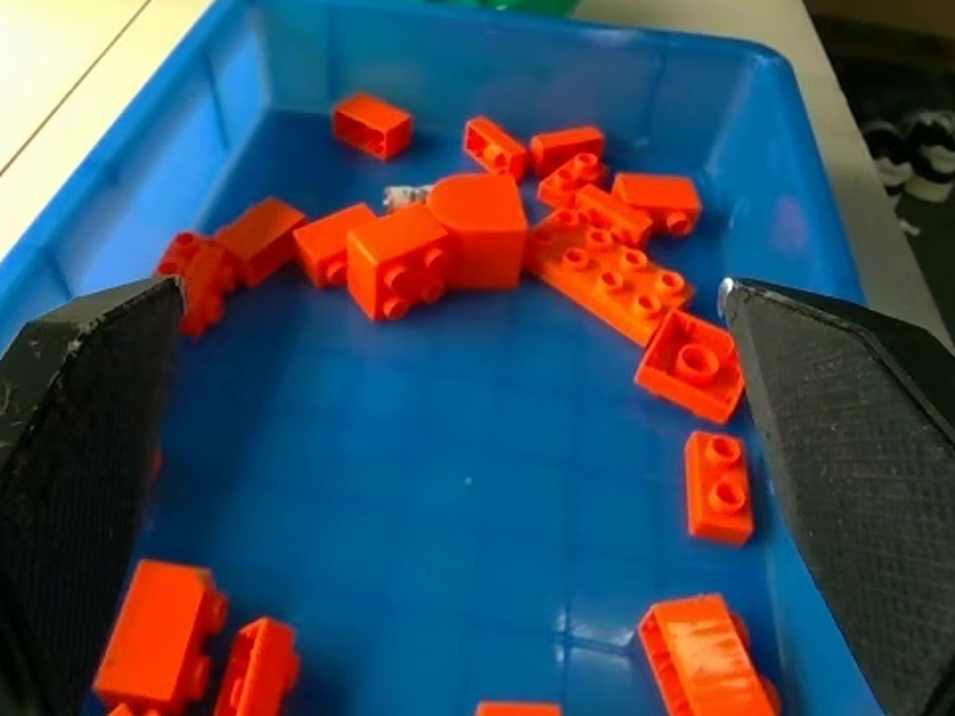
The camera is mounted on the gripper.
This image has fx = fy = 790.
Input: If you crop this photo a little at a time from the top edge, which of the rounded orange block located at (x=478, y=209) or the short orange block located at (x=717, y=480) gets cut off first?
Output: the rounded orange block
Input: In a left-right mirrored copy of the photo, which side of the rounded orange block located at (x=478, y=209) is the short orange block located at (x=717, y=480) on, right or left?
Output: left
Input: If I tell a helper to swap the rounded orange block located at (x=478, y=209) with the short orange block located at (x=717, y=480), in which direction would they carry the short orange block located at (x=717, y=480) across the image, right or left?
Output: left
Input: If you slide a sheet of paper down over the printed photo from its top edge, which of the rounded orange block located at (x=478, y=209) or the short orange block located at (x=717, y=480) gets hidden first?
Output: the rounded orange block
